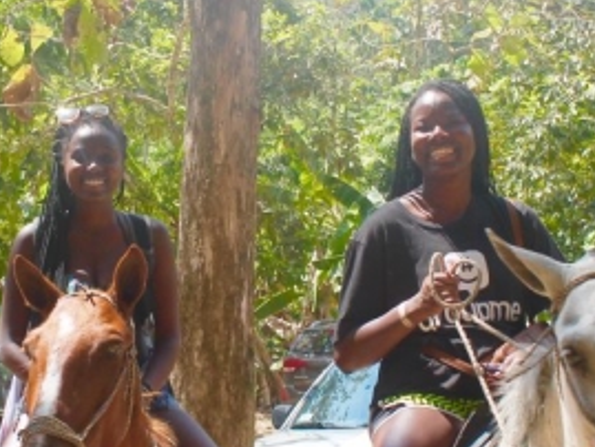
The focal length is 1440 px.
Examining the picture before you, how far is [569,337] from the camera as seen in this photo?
13.0 ft

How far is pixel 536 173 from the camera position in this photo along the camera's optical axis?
25.5 metres

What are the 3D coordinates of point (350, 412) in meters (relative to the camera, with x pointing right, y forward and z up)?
(0.38, 10.36, -1.36)

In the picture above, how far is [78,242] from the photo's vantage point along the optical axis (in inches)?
209

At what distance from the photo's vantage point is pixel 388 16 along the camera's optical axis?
37319mm

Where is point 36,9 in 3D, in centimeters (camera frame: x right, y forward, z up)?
(-221, 1214, 182)

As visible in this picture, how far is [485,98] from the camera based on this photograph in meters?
27.0

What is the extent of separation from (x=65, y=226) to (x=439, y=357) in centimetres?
146

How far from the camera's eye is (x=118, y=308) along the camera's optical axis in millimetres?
4663

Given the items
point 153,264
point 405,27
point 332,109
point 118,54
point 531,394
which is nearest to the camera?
point 531,394

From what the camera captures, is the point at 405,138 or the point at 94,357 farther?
the point at 405,138

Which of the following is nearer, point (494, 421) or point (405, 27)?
point (494, 421)

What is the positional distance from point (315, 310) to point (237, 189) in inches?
1093

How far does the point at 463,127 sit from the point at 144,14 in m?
17.3

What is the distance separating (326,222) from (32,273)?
77.7ft

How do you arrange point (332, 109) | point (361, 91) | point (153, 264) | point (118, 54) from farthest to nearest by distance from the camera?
point (361, 91) → point (332, 109) → point (118, 54) → point (153, 264)

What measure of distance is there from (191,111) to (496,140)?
1979 cm

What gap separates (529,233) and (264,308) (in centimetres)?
2186

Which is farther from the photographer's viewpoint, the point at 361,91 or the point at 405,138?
the point at 361,91

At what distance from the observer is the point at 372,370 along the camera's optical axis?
35.1 ft

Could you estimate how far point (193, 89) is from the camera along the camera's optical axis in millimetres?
7419

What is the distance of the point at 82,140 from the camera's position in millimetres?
5197

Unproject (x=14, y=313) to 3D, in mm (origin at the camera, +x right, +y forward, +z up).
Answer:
(-1008, 5058, -318)
